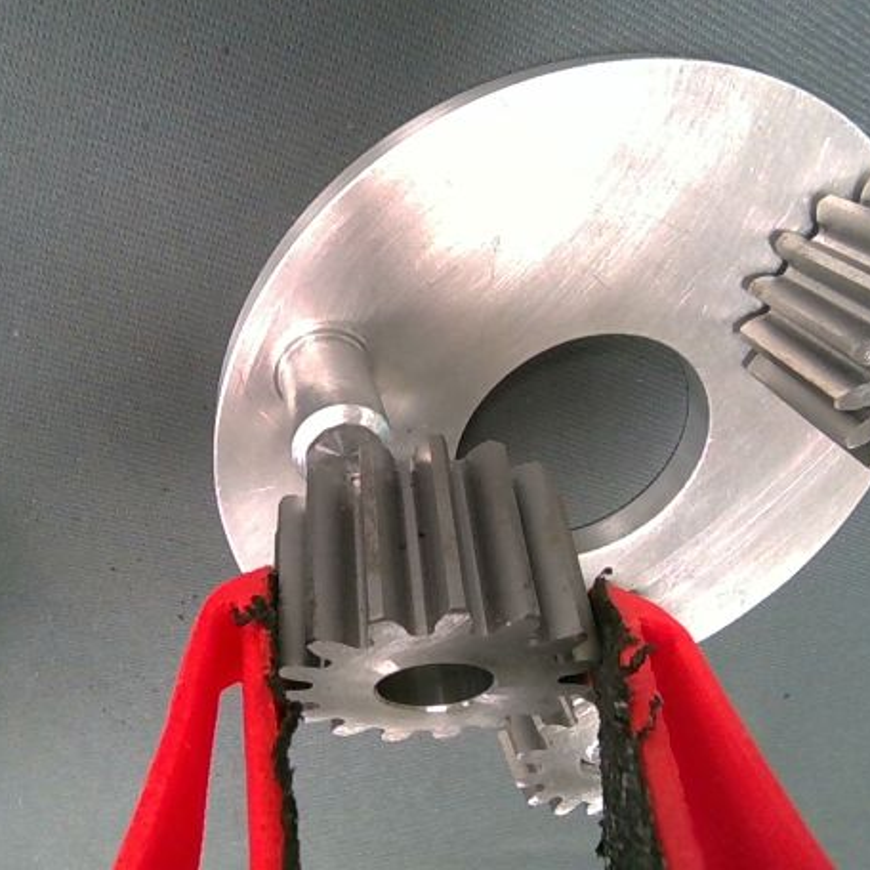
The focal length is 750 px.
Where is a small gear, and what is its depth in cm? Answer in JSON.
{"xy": [853, 334], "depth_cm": 10.7}
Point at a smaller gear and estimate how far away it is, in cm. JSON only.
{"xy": [554, 760], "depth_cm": 14.7}
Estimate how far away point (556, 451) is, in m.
0.150
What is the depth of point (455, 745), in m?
0.198
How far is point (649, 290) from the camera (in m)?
0.125
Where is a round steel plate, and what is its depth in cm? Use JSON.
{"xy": [558, 207], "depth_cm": 11.5}
